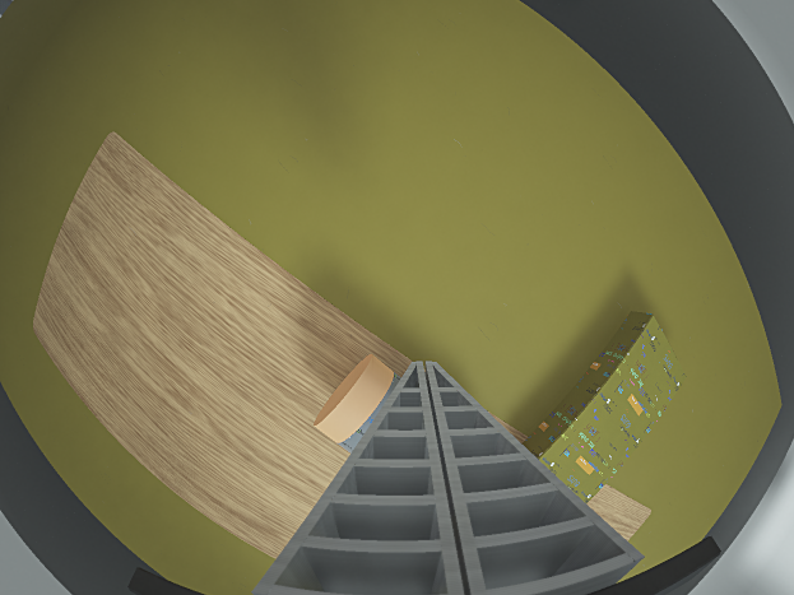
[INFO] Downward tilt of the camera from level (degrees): 86
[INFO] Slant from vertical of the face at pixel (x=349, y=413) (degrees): 87
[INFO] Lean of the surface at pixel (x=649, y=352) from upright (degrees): 90
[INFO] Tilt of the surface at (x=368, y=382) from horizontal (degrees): 44
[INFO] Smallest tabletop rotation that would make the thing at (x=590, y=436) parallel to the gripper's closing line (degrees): 47
